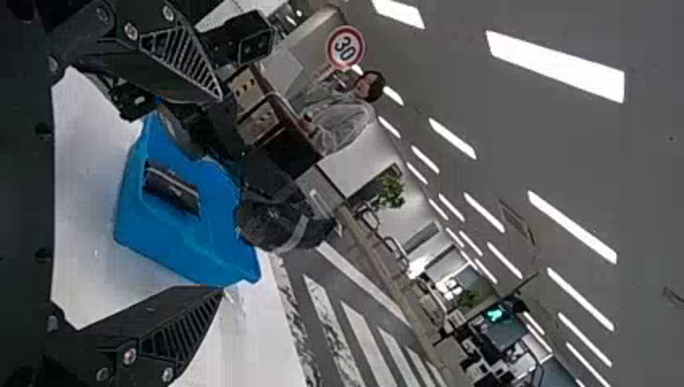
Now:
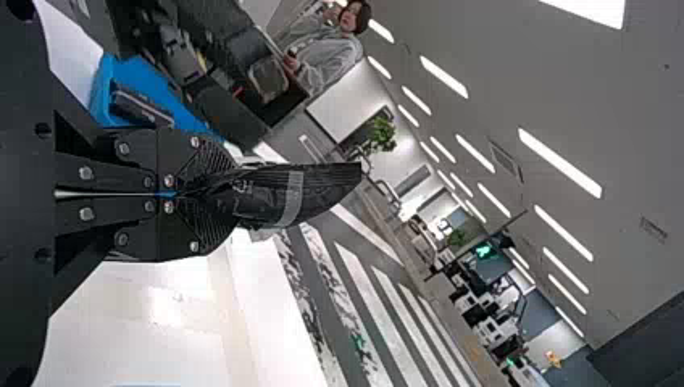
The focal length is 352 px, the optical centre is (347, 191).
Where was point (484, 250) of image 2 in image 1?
[496, 314]
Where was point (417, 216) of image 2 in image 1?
[424, 274]
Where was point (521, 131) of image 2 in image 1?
[531, 193]
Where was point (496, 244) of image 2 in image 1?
[508, 307]
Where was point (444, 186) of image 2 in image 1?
[453, 243]
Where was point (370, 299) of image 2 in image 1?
[376, 363]
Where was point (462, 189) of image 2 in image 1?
[471, 247]
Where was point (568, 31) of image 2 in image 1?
[572, 102]
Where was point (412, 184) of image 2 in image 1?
[420, 241]
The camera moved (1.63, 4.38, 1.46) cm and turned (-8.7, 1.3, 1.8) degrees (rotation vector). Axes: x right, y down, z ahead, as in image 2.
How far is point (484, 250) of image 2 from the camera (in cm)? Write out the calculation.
In image 1: (496, 314)
Lens distortion: small
Corrected for the turn = (496, 314) rotated by (8.7, -1.3, -1.8) degrees = (484, 251)
Disparity in y = 251 − 250 = 1 px, too small to triangulate
Depth by eye ≈ 675.7 cm
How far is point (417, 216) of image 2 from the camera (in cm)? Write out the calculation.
In image 1: (424, 274)
Lens distortion: small
Corrected for the turn = (424, 274) rotated by (8.7, -1.3, -1.8) degrees = (416, 217)
Disparity in x = 416 − 417 = -1 px, too small to triangulate
Depth by eye ≈ 825.2 cm
